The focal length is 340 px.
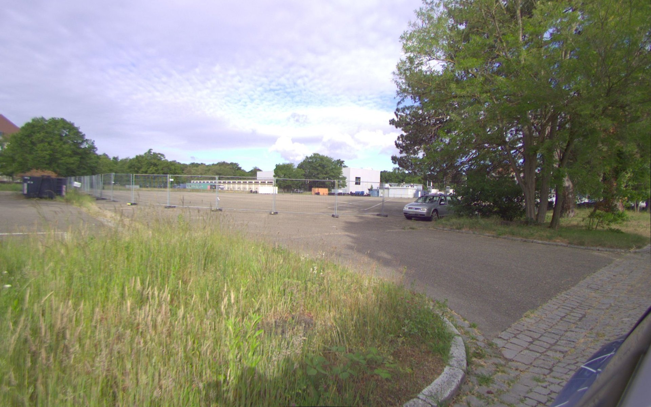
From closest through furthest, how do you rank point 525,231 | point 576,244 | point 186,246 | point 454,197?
point 186,246 → point 576,244 → point 525,231 → point 454,197

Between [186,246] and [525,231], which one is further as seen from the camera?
[525,231]

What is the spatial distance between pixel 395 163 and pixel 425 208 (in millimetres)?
5815

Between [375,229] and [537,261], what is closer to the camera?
[537,261]

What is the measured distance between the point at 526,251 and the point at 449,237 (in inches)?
103

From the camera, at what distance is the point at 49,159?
59.7m

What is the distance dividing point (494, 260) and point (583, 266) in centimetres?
196

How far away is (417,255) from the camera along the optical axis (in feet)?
25.9

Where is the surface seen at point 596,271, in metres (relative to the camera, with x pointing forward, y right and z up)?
(7.09, 5.80, -1.46)

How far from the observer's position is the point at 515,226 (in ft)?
44.2

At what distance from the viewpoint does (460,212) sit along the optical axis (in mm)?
17365

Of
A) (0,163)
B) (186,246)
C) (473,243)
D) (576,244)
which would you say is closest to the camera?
(186,246)

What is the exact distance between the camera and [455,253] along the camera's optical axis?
827 centimetres

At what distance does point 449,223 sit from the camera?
49.5ft

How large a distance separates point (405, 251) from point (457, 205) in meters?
9.02

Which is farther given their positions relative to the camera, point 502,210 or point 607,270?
point 502,210

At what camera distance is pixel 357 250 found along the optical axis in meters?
8.39

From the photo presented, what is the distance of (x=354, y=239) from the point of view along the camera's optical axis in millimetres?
10117

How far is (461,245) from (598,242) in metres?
5.00

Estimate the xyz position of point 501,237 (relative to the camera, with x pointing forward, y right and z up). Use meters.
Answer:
(12.22, 6.54, -1.33)

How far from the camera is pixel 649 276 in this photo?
22.2 ft

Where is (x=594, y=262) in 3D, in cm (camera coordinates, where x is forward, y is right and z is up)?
(802, 651, -144)

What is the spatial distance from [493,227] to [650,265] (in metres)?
5.21
